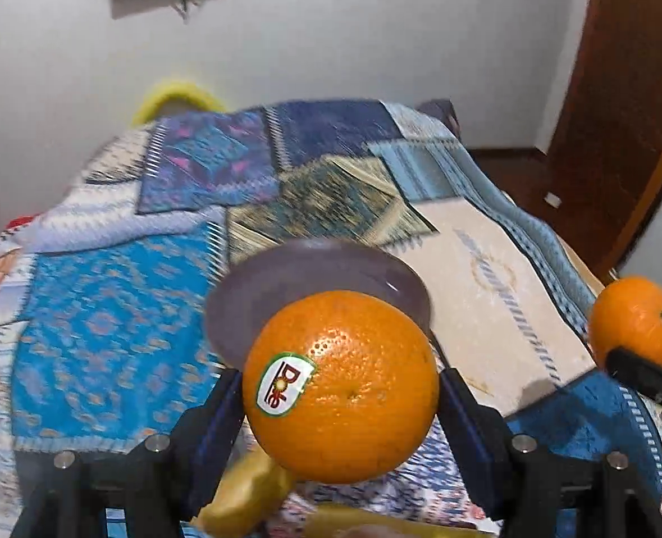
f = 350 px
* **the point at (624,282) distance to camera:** 0.146 meters.
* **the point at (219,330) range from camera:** 0.269 meters.
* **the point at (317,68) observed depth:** 1.179 meters.
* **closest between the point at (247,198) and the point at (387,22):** The point at (247,198).
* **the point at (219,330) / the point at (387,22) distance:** 1.374 meters.
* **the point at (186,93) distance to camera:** 1.047 meters.
